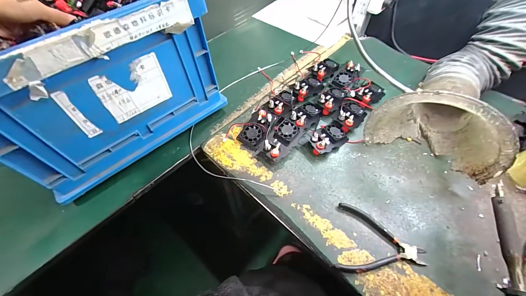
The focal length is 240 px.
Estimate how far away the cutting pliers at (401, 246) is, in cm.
38.5
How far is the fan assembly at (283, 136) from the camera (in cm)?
48.7
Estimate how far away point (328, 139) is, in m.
0.480
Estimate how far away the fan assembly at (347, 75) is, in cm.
58.6
